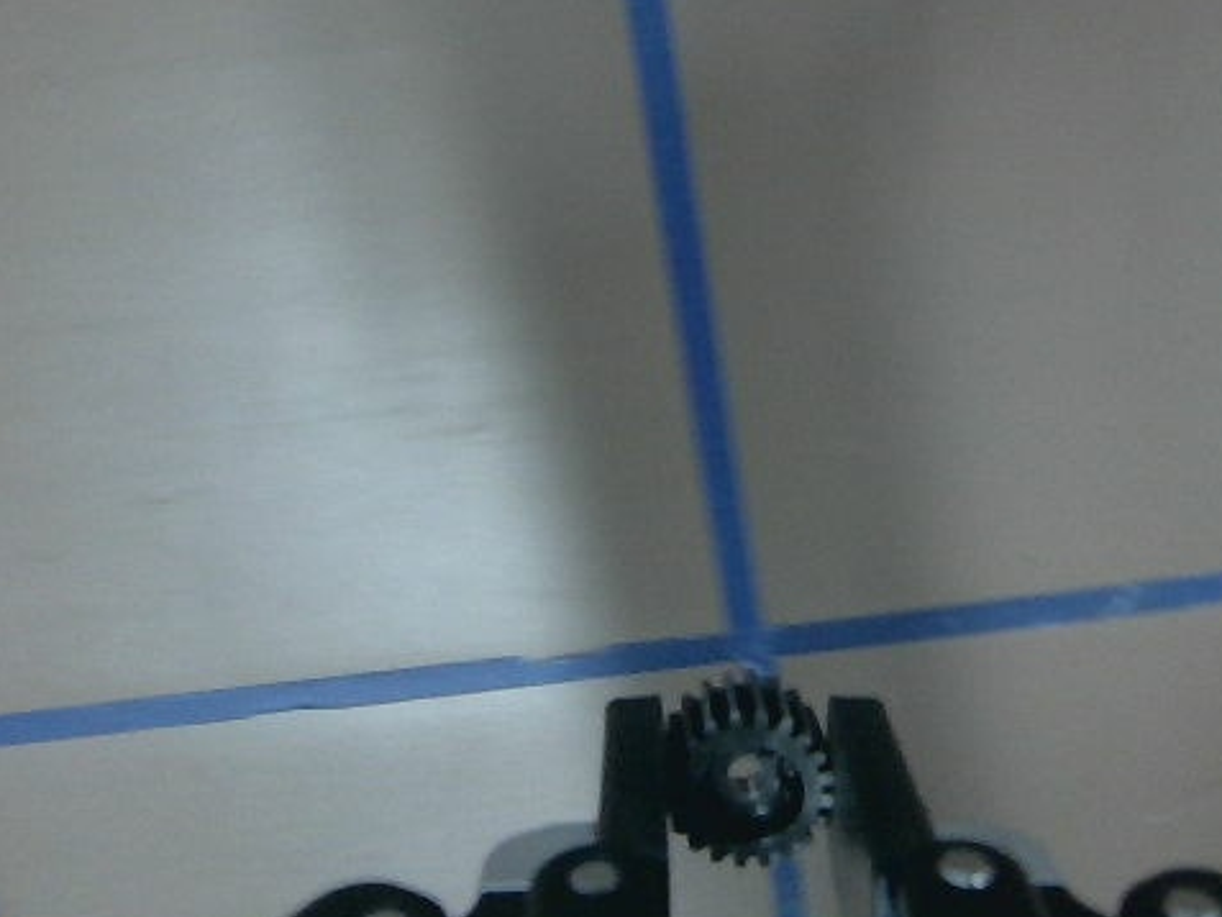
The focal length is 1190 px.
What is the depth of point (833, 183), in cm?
29.5
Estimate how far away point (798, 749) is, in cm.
15.0
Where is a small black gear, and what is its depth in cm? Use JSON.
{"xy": [751, 769], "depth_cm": 15.3}
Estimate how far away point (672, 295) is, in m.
0.302
